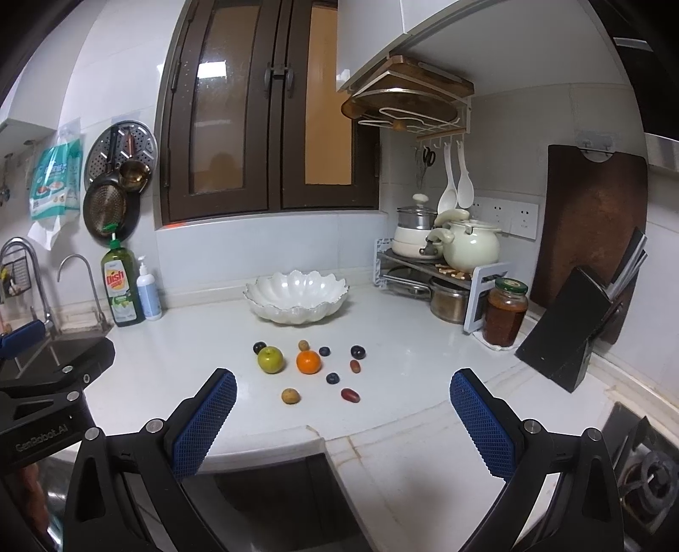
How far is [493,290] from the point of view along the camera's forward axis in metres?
0.534

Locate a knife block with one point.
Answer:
(572,331)

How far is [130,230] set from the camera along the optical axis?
23.05 inches

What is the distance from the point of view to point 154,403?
1.102 feet

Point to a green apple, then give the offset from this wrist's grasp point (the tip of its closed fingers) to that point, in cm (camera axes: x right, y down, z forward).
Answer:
[270,359], offset (-13.1, 8.4, 31.3)

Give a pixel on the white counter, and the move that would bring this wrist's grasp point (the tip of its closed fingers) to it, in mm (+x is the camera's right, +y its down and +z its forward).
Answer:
(402, 361), offset (117, 103, 372)

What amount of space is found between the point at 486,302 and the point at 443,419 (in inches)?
13.00

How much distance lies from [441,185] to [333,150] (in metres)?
0.400

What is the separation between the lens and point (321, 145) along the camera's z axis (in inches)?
31.85

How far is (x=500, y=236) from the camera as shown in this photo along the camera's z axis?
2.091 ft

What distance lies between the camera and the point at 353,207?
3.009 feet

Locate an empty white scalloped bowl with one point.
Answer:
[297, 296]

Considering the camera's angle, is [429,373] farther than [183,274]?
No

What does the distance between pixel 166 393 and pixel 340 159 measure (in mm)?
873

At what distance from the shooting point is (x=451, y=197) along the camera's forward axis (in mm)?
671

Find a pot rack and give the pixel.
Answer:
(428,272)

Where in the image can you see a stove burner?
[644, 471]

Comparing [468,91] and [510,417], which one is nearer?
[510,417]

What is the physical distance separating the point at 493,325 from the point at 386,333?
0.257 metres

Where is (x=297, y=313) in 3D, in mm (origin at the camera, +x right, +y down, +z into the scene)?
(-105, 50, 586)

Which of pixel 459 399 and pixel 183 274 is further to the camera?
pixel 183 274

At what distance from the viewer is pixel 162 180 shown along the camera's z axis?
0.631 metres

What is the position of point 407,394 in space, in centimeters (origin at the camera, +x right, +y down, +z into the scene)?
(10.8, 17.3, 41.0)
